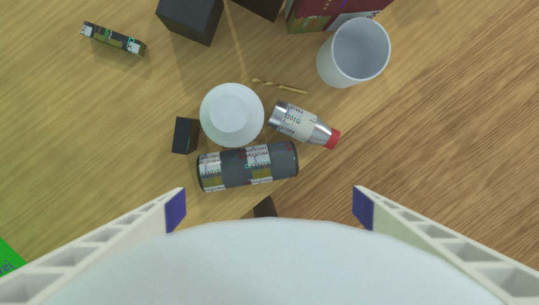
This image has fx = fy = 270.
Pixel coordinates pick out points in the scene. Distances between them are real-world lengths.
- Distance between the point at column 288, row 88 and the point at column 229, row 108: 20 cm
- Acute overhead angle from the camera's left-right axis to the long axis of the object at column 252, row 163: 9 deg
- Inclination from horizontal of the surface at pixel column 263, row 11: 90 deg
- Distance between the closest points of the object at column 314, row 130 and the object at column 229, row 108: 1 cm
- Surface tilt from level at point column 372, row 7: 90 deg
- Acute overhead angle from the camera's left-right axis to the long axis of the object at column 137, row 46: 19 deg
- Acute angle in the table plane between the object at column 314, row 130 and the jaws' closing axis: 24 deg
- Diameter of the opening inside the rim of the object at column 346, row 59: 7 cm
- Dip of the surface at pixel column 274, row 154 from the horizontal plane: 31 deg
